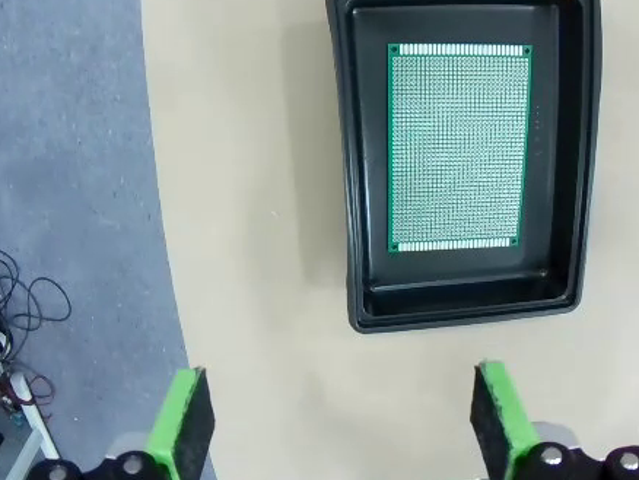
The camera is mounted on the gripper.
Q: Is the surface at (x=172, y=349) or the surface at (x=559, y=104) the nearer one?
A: surface at (x=559, y=104)
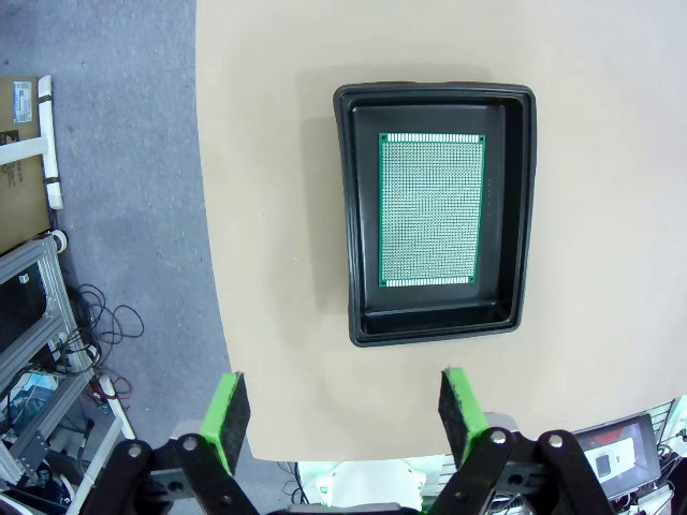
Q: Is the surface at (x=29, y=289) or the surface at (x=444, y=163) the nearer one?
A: surface at (x=444, y=163)
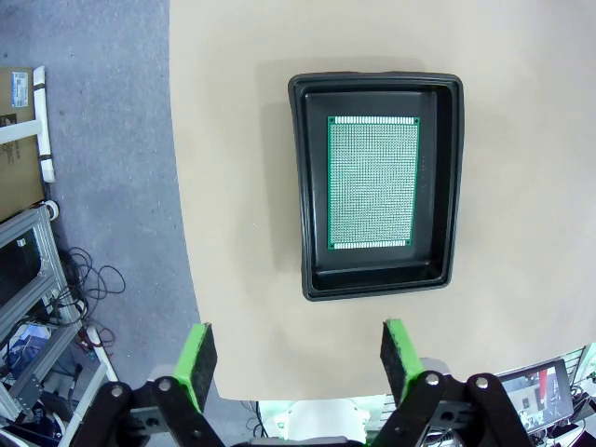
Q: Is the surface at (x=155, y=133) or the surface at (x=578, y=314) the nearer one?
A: surface at (x=578, y=314)
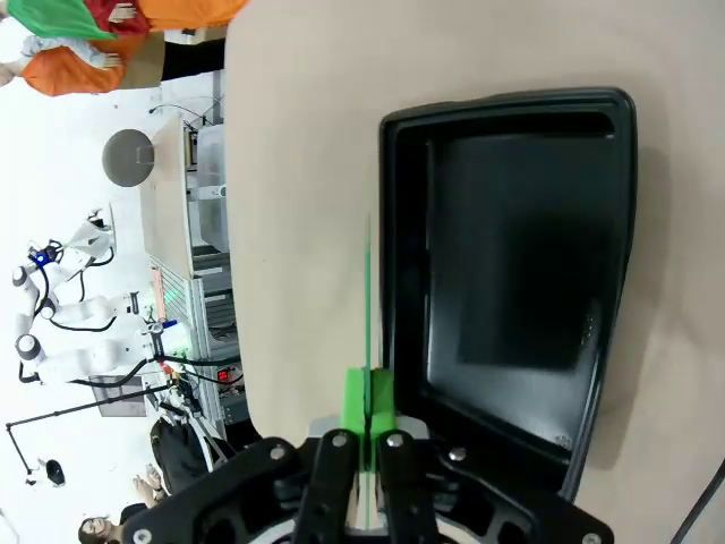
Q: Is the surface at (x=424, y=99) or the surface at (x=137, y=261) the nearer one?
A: surface at (x=424, y=99)
